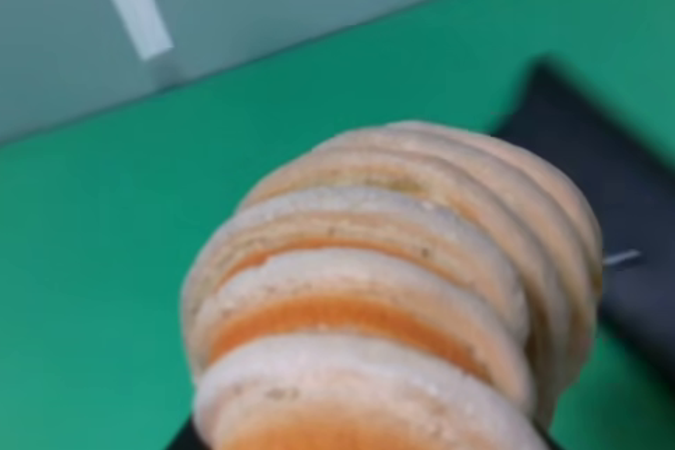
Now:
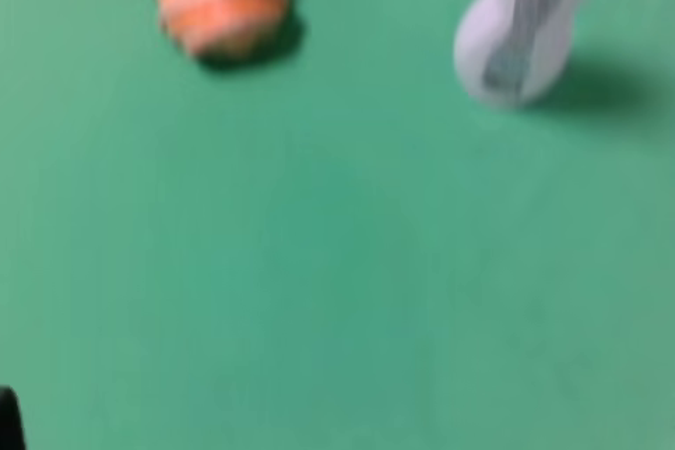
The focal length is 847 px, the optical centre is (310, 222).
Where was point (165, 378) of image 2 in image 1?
out of view
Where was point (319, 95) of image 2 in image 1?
out of view
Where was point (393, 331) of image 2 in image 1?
out of view
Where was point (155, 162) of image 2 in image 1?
out of view
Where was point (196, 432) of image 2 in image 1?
out of view
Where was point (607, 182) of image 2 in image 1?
out of view
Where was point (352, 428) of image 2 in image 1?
out of view
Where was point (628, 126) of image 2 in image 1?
out of view
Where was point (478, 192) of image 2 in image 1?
out of view
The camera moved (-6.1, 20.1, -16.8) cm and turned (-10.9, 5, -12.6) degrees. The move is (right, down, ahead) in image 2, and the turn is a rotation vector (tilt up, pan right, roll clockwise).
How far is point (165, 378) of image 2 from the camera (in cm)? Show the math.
Same point in image 1: out of view, so can't triangulate
Estimated depth ≈ 36.8 cm
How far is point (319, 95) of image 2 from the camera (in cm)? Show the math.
Same point in image 1: out of view, so can't triangulate
Estimated depth ≈ 42.1 cm
